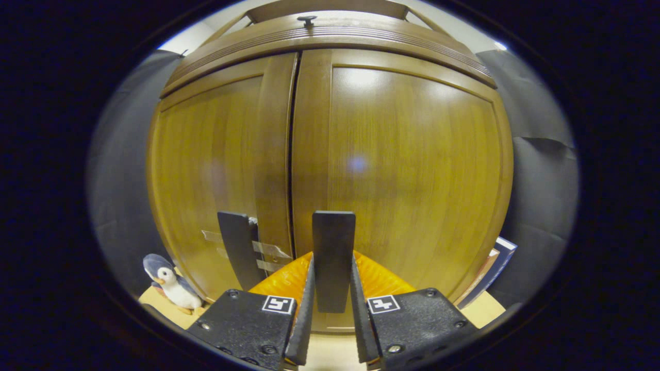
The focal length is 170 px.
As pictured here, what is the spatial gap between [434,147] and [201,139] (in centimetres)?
24.2

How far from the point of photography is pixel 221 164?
0.460ft

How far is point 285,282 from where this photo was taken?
0.286 ft

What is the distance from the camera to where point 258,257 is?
149mm

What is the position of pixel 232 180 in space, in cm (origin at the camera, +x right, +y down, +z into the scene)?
(-9.8, -1.0, 14.3)

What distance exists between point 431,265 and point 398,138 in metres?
0.166

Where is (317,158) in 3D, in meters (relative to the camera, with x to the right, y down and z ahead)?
(-0.011, -0.029, 0.135)

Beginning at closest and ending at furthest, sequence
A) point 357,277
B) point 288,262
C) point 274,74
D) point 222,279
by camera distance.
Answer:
point 357,277 < point 274,74 < point 288,262 < point 222,279

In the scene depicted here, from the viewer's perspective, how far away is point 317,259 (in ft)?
0.377

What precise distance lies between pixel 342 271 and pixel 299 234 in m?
0.057

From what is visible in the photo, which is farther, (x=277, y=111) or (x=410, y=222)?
(x=410, y=222)

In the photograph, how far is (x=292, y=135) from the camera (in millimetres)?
131

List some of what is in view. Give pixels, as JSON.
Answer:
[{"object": "penguin", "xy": [170, 286]}]

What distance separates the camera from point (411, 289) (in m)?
0.073

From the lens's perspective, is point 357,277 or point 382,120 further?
point 382,120

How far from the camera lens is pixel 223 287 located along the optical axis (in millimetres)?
185

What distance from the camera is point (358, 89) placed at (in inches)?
4.82

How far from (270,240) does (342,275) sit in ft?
0.266
